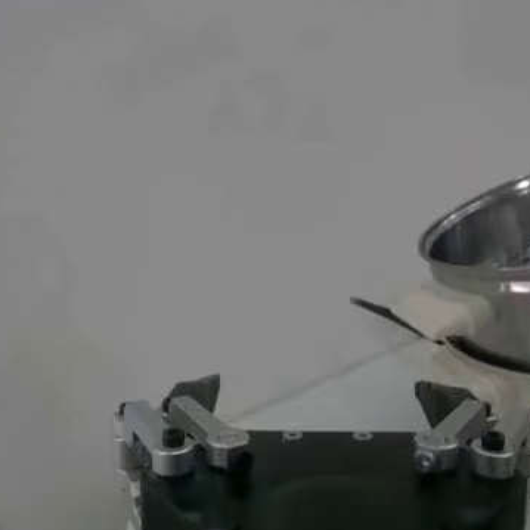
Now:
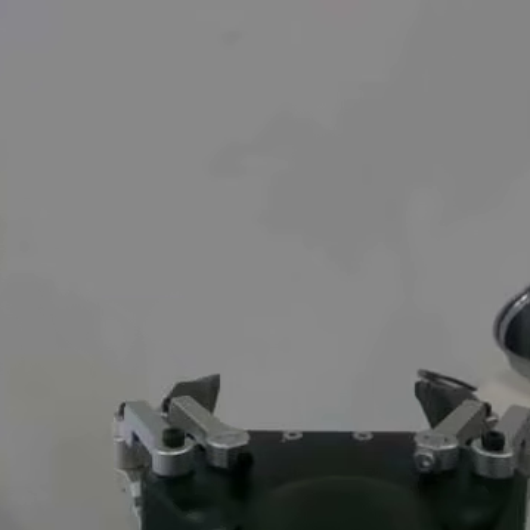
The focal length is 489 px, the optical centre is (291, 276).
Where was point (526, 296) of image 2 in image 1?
[454, 215]
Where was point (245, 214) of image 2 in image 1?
[178, 136]
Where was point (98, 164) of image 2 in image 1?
[14, 73]
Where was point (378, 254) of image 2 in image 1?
[316, 183]
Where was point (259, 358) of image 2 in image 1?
[192, 286]
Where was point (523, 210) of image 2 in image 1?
[460, 144]
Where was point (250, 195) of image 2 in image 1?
[183, 115]
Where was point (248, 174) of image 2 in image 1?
[182, 93]
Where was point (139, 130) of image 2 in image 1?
[61, 37]
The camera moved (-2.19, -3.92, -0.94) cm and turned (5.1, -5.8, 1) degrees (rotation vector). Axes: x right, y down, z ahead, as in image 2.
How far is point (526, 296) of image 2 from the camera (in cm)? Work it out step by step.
In image 1: (454, 215)
Lens distortion: small
Without the rotation = (454, 215) rotated by (-5.1, 5.8, -1) degrees = (509, 254)
Parallax in y = 254 - 296 = -42 px
Pixels from centre = 254 - 276 = -22 px
Depth = (focal length · move down - pixels from centre · move ahead) / parallax = (489 · (-3.92) - (-22) · (-0.94)) / (-42) = (-1916.88 - 20.68) / (-42) = -1937.56 / (-42) = 46.1 cm
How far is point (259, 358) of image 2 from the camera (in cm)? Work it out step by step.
In image 1: (192, 286)
Lens distortion: small
Without the rotation = (192, 286) rotated by (-5.1, 5.8, -1) degrees = (243, 331)
Parallax in y = 331 - 358 = -27 px
Pixels from centre = 331 - 276 = 55 px
Depth = (focal length · move down - pixels from centre · move ahead) / parallax = (489 · (-3.92) - 55 · (-0.94)) / (-27) = (-1916.88 - (-51.7)) / (-27) = -1865.18 / (-27) = 69.1 cm
